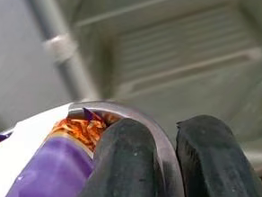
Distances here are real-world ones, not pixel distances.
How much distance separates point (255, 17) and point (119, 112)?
2.450 ft

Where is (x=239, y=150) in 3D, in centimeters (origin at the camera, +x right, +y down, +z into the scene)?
(2.3, 1.1, 7.5)

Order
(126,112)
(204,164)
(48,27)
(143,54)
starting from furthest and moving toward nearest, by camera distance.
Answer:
(143,54) → (48,27) → (126,112) → (204,164)

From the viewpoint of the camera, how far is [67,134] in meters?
0.136

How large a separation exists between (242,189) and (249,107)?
2.492 ft

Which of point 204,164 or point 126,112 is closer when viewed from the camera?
point 204,164

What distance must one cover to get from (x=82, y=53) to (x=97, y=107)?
0.518 metres

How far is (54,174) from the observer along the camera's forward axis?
0.387ft

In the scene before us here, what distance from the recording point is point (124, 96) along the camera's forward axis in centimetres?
74.1

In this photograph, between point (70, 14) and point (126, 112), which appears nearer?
point (126, 112)

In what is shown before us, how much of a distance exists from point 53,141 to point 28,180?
0.066 ft

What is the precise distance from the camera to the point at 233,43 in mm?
739

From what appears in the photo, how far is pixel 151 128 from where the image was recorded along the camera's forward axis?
4.50 inches

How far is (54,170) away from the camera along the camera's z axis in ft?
0.392

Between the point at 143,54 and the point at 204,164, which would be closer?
the point at 204,164

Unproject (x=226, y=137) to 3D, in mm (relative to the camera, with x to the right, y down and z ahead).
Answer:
(21, 9, 80)

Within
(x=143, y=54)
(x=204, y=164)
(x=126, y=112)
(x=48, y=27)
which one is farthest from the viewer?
(x=143, y=54)

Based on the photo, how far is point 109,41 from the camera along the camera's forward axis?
902 millimetres

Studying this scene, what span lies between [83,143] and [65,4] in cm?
53.0

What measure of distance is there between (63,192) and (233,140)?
0.189 feet

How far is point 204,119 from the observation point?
9.2 centimetres

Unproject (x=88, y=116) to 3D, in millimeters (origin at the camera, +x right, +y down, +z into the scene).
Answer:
(-17, 7, 140)

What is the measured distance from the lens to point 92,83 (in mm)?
671
